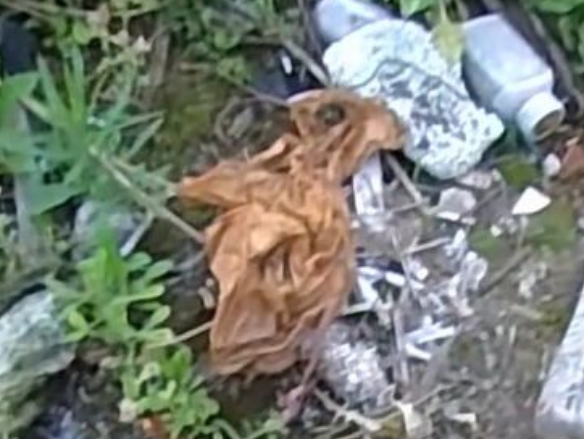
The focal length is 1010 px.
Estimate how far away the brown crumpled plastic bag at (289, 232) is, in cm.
78.3
